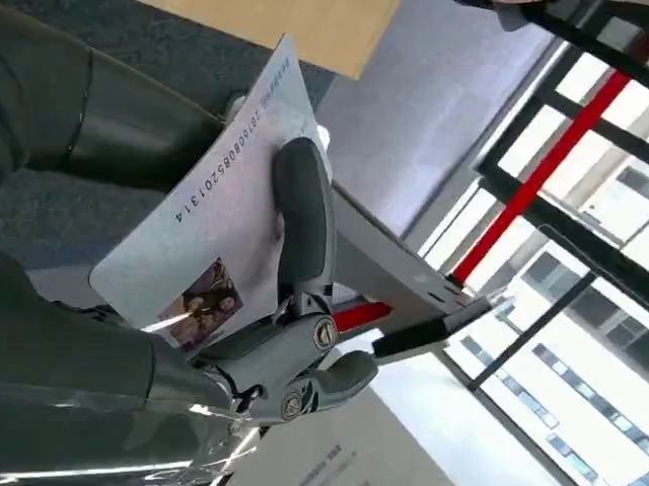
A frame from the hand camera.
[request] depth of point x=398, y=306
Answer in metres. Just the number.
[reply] 1.2
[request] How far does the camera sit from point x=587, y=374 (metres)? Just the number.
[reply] 3.3
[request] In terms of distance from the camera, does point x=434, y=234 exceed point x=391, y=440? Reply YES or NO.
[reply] YES
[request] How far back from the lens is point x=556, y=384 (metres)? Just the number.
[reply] 3.4
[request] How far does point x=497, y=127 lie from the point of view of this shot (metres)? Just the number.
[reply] 3.3
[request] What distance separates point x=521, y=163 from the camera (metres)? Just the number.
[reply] 3.5
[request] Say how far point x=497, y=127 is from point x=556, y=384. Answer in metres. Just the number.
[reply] 2.0
